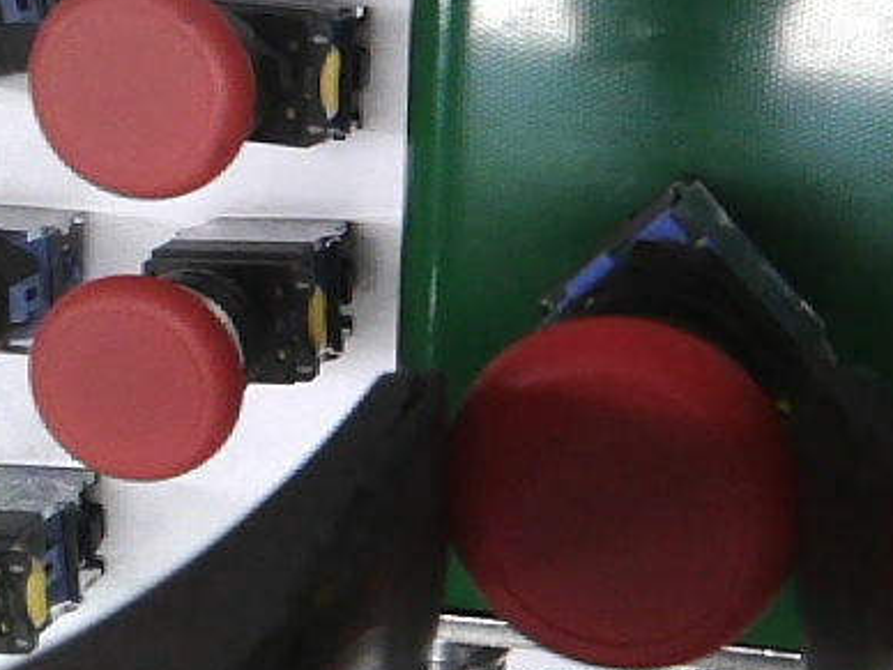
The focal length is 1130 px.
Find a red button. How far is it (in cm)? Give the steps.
Position in the image: (622, 459)
Edges: (624, 318), (624, 666)
Apparent size = 666 - 318 = 348 px
Real size: about 3.6 cm
Distance = focal length * real size / apparent size = 1130 * 3.6 / 348 = 11.7 cm
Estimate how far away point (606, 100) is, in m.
0.188
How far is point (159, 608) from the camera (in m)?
0.073
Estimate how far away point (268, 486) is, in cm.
28.3
